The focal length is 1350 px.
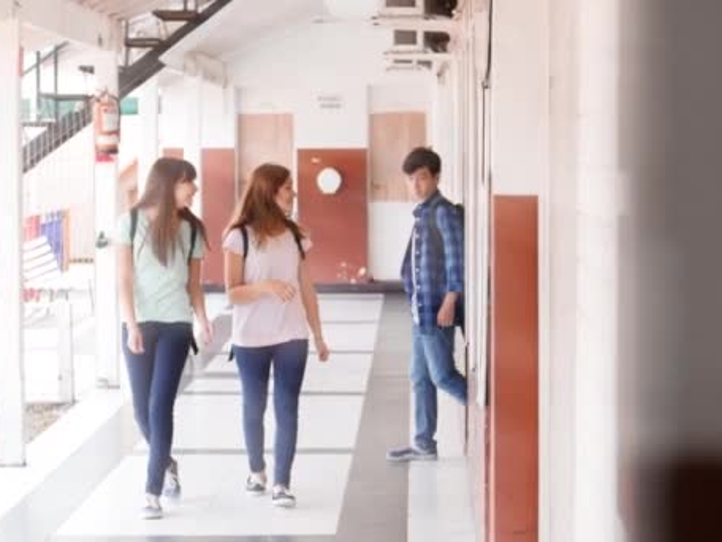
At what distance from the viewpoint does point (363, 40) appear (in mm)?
15305

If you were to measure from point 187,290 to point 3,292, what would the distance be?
4.73 ft

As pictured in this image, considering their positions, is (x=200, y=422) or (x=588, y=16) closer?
(x=588, y=16)

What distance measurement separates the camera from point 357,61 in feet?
50.2

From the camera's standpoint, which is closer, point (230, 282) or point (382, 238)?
point (230, 282)

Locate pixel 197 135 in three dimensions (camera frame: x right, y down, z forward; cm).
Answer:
(-169, -140, 1397)

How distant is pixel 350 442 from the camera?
7539 millimetres

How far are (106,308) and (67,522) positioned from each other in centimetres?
372

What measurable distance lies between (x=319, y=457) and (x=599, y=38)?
5.50 m

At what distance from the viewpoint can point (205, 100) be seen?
15.4 m

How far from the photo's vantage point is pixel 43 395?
30.0 feet

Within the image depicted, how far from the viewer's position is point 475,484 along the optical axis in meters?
5.79

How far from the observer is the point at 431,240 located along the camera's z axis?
6434 mm

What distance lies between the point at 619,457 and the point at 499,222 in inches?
92.4

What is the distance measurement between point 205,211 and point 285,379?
395 inches

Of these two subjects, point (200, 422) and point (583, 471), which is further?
point (200, 422)

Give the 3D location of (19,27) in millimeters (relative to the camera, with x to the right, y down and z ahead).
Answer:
(-1755, -1250, 6965)

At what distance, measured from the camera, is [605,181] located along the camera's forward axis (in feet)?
5.74

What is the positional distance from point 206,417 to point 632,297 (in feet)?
23.4

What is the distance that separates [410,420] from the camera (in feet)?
26.7

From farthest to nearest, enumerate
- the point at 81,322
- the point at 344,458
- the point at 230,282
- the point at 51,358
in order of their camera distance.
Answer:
the point at 81,322 → the point at 51,358 → the point at 344,458 → the point at 230,282

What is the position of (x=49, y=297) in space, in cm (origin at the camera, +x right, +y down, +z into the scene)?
(-291, 24, 1266)

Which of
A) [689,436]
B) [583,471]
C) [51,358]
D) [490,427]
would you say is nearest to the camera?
[689,436]
